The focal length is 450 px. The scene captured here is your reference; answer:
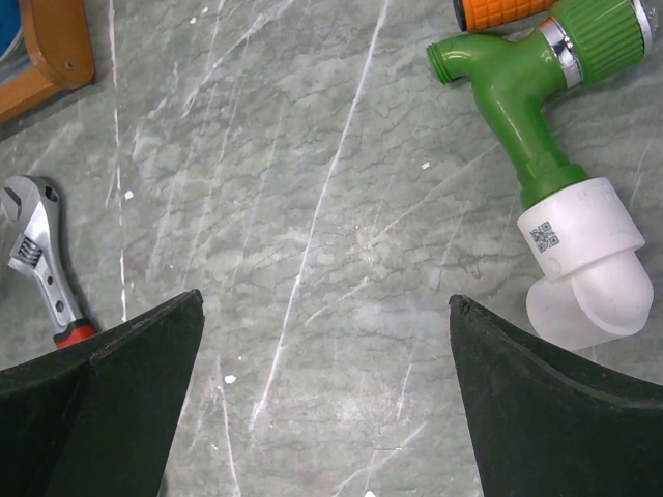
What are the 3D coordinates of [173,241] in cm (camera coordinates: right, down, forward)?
(-10.3, -0.4, 29.4)

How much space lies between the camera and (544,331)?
187mm

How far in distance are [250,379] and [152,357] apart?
0.17 meters

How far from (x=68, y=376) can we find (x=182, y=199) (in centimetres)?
22.2

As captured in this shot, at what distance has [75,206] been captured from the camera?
1.080 ft

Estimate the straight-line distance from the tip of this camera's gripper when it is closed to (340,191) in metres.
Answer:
0.11

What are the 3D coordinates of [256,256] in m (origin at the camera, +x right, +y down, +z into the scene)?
(-0.045, 0.005, 0.270)

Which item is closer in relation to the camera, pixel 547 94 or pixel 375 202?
pixel 547 94

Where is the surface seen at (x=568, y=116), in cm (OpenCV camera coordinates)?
(11.0, -6.1, 20.5)

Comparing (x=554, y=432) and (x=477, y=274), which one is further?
(x=477, y=274)

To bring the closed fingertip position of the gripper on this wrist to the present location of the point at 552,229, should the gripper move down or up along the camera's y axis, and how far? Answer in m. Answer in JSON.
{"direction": "up", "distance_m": 0.025}

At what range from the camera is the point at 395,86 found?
0.24m

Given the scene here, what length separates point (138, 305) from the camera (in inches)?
12.07

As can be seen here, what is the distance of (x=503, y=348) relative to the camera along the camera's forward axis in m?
0.10

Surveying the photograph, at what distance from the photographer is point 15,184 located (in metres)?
0.33

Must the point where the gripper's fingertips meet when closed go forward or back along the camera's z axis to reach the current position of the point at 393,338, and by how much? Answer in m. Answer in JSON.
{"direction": "forward", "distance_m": 0.089}

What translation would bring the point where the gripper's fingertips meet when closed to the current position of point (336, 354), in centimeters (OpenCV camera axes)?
(0.6, 4.1, 10.2)

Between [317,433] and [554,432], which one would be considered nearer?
[554,432]

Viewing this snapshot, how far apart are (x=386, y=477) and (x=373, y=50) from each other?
230 mm

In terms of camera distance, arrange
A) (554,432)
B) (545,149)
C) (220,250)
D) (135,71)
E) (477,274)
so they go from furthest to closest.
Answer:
(135,71) → (220,250) → (477,274) → (545,149) → (554,432)

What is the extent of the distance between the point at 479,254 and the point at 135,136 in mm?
237

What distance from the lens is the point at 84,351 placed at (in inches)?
3.74

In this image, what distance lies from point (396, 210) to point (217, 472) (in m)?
0.20

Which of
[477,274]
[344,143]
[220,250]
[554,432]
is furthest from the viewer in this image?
[220,250]

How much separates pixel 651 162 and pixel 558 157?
0.05m

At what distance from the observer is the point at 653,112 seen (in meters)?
0.19

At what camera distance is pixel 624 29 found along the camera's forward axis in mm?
165
